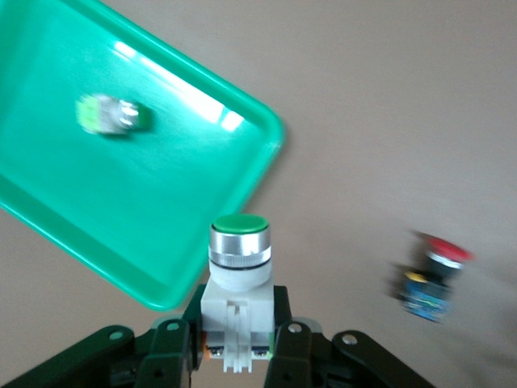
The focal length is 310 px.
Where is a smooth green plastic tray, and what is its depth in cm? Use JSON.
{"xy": [130, 204], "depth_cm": 35.8}
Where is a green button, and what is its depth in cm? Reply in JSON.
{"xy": [236, 224], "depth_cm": 13.5}
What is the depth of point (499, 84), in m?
0.30
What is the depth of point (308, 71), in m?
0.32
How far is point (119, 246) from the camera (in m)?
0.36
